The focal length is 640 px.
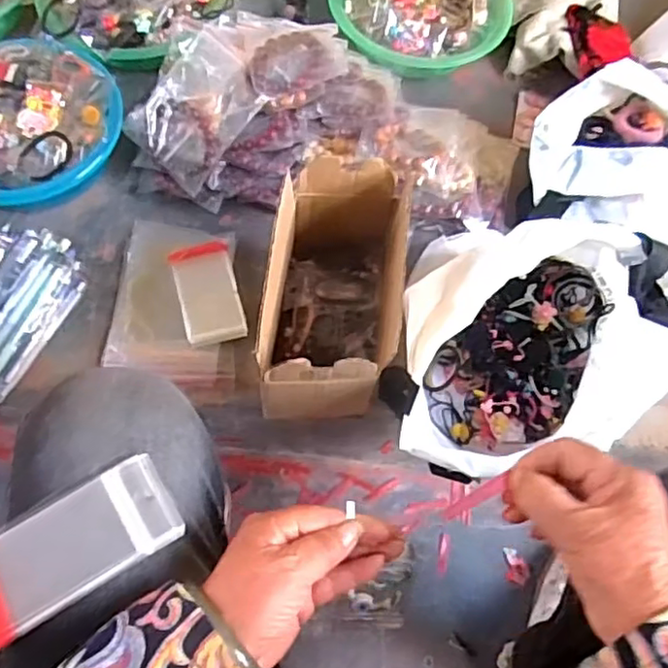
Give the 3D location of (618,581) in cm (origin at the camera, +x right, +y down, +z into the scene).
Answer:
(13.7, 11.9, 31.0)

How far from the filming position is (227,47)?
741mm

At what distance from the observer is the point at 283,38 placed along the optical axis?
735 millimetres

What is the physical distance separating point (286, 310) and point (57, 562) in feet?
1.189

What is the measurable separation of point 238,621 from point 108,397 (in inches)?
6.25

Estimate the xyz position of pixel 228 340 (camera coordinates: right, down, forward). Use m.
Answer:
(-0.116, 0.007, 0.707)

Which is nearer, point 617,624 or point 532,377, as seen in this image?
point 617,624

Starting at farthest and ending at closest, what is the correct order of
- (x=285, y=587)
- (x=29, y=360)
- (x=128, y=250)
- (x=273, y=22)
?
(x=273, y=22) → (x=128, y=250) → (x=29, y=360) → (x=285, y=587)

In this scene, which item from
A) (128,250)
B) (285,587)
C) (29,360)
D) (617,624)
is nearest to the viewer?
(617,624)

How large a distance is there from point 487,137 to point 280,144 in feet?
0.928

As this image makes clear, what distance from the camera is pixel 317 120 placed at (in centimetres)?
73.4

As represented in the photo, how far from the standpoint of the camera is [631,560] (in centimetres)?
31.1

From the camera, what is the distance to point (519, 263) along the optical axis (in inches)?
22.67

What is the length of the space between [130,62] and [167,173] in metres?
0.177

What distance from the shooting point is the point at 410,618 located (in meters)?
0.786

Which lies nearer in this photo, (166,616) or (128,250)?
(166,616)

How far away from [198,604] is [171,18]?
0.726m

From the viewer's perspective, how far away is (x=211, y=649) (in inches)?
12.56

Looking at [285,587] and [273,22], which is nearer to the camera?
[285,587]

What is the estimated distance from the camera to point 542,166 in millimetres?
751

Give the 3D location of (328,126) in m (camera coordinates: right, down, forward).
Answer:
(-0.006, -0.237, 0.737)

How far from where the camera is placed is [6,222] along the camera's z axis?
2.400 ft

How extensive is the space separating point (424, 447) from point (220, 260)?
325 millimetres
